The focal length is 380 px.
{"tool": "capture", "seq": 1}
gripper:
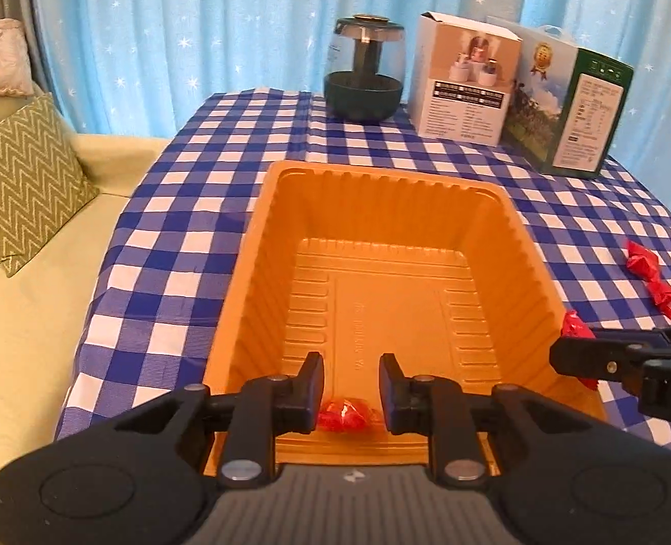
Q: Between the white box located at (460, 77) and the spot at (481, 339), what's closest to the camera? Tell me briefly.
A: The spot at (481, 339) is nearer.
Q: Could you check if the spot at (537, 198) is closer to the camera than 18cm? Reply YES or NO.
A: NO
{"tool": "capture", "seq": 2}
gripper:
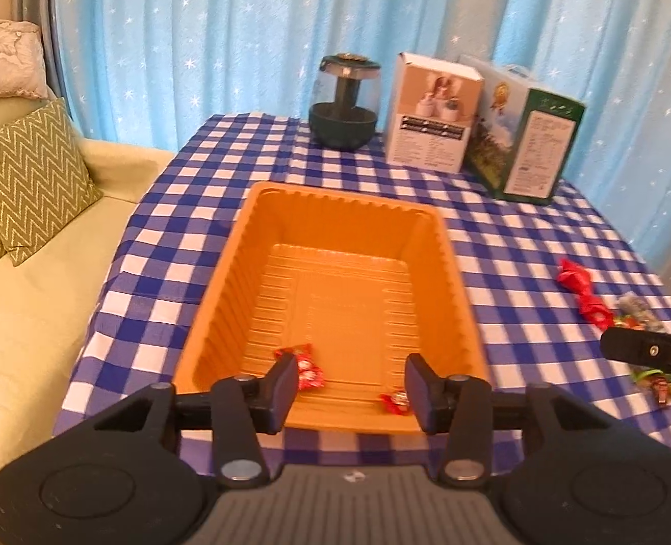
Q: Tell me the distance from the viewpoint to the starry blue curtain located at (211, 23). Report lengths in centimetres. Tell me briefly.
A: 79.8cm, roughly.
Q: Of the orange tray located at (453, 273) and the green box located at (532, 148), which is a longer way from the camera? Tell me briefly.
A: My answer is the green box.
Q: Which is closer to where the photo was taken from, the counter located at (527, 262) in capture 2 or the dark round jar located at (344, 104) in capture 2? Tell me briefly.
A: The nearer one is the counter.
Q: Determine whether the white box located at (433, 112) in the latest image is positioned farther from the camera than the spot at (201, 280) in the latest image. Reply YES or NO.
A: YES
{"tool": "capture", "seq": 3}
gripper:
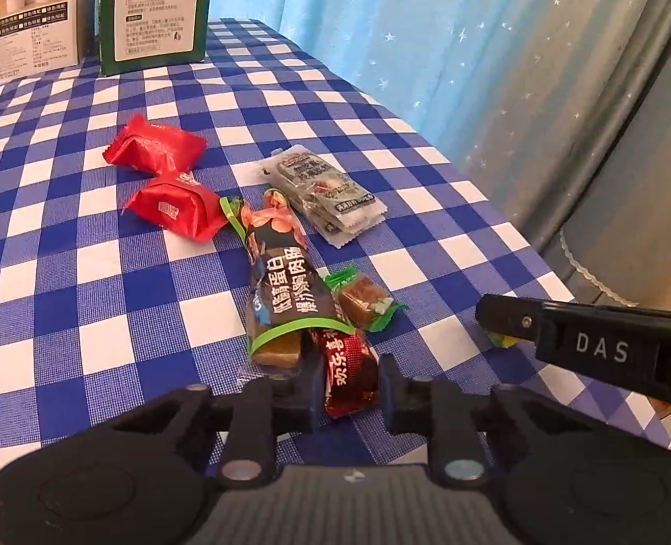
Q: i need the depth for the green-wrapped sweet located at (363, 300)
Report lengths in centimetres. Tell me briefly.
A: About 18.8cm from the camera.
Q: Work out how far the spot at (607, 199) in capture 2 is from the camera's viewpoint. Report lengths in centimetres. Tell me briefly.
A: 85.3cm or so.
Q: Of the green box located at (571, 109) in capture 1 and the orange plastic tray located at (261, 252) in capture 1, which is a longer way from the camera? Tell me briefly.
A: It would be the green box.
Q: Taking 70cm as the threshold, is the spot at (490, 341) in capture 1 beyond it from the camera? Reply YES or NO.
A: NO
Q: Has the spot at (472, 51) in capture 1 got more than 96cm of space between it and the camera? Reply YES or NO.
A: NO
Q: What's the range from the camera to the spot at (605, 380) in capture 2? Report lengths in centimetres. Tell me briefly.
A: 33.0cm, roughly.
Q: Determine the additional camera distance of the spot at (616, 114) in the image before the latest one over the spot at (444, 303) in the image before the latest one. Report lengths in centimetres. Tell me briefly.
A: The spot at (616, 114) in the image before the latest one is 38.1cm farther back.
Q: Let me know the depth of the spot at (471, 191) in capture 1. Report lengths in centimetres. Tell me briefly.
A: 32.1cm, roughly.
